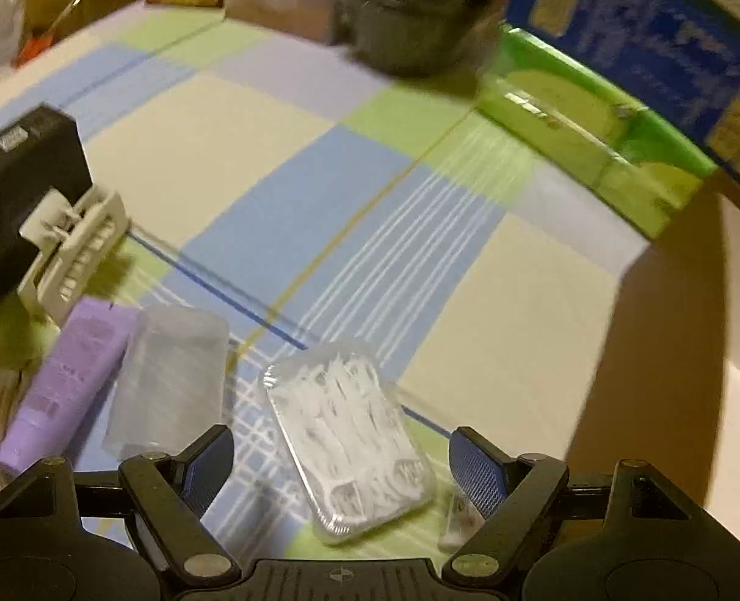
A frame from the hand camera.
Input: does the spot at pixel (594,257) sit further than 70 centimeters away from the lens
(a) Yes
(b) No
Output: b
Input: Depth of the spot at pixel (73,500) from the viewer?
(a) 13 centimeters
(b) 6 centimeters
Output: b
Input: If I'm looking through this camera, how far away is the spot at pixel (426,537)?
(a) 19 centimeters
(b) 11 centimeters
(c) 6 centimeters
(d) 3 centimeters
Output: a
